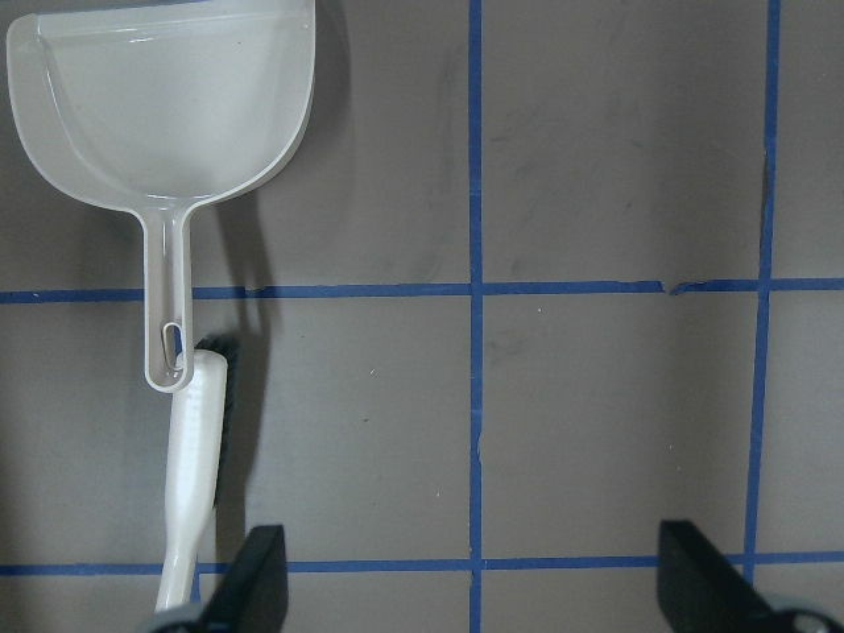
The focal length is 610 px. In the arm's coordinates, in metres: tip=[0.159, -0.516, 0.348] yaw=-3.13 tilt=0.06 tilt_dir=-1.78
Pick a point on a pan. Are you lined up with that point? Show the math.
Pan: pixel (157, 106)
Going straight down, the gripper lands at: (438, 369)
Error right in the image ≈ -0.215 m
Error up in the image ≈ 0.217 m
Image right, in the arm's axes = (cos(yaw), sin(yaw)) = (cos(-3.13), sin(-3.13)) = (-1.000, -0.012)
Image up, in the arm's axes = (-sin(yaw), cos(yaw)) = (0.012, -1.000)
Move = error right × image right + error up × image up = -0.215 × (-1.000, -0.012) + 0.217 × (0.012, -1.000) = (0.218, -0.214) m
Goal = tip + move = (0.159, -0.516) + (0.218, -0.214) = (0.377, -0.730) m
Length of the move = √(0.218² + (-0.214)²) = 0.305 m
Lined up (within 0.02 m)? 0.305 ≥ 0.02, so no
